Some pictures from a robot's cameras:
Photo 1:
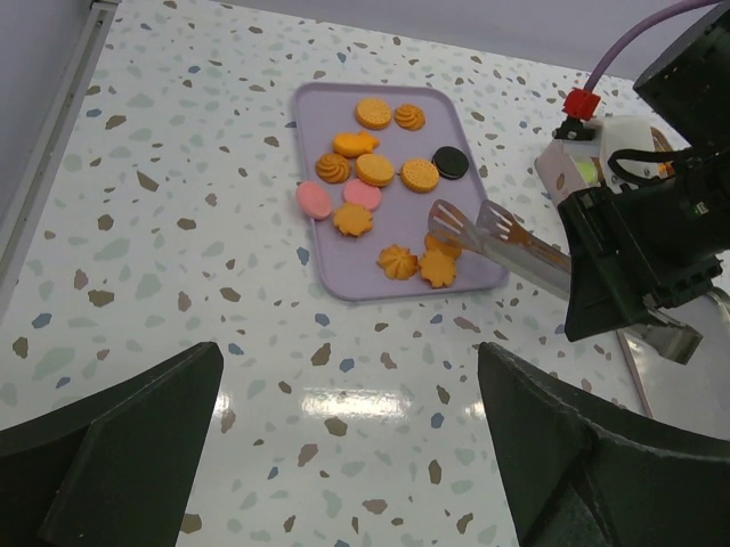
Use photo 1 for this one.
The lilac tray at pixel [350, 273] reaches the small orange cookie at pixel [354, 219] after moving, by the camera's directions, 0.003 m to the right, 0.059 m up and 0.014 m forward.
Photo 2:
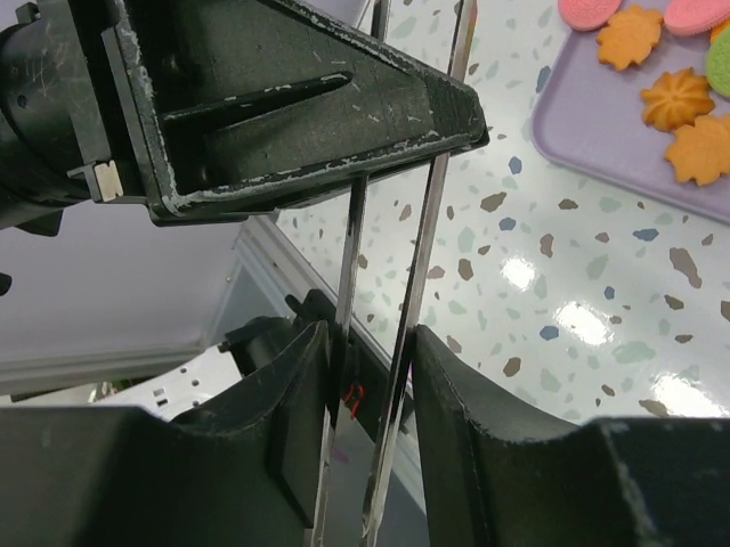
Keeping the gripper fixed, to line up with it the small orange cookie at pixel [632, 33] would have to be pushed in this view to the left.
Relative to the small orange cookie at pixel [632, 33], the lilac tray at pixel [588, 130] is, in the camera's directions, 0.015 m to the left, 0.058 m down and 0.033 m forward.
